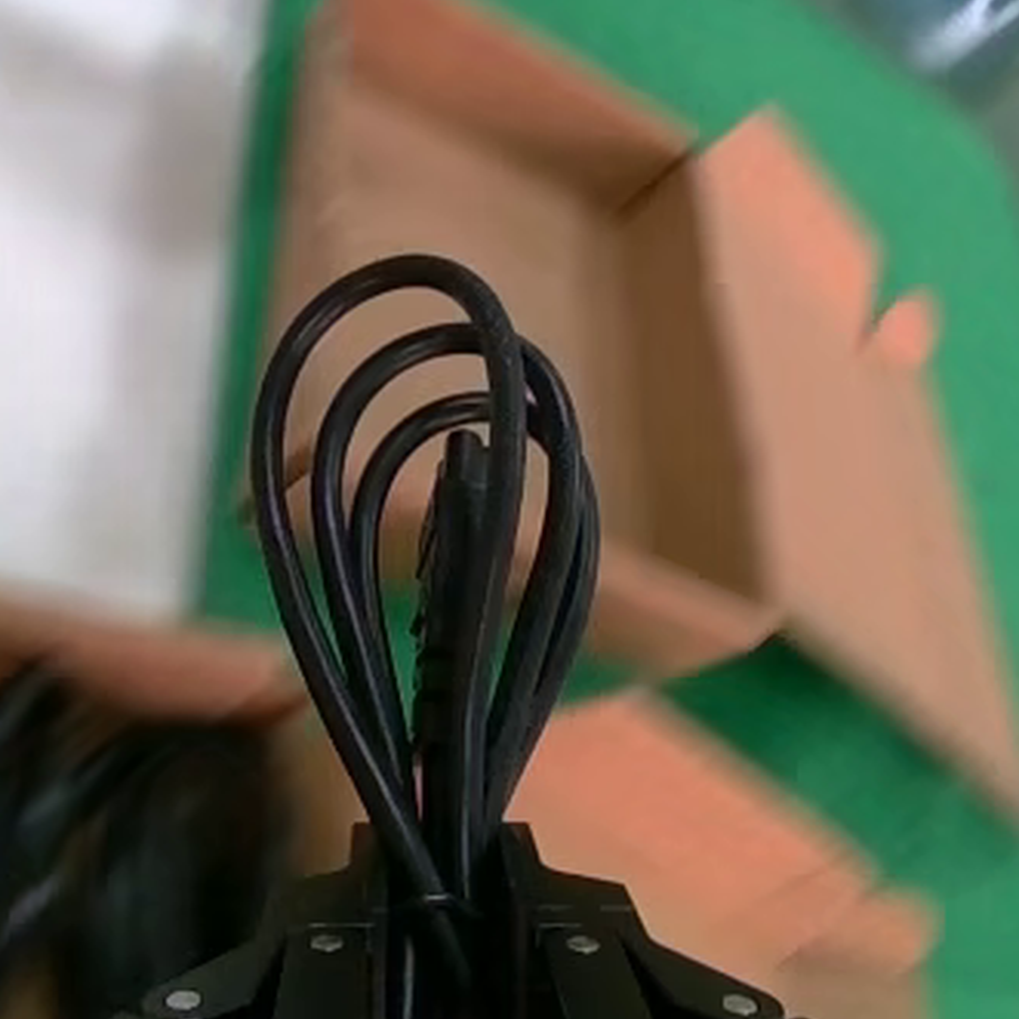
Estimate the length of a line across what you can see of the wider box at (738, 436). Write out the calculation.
Physical size: about 42.8 cm
Endpoints: (319, 17), (1015, 713)
Size in pixels = sqrt((1015 - 319)^2 + (713 - 17)^2) = 984 px
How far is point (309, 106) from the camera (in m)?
0.442
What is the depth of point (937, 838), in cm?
47.2
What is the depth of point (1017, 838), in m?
0.500
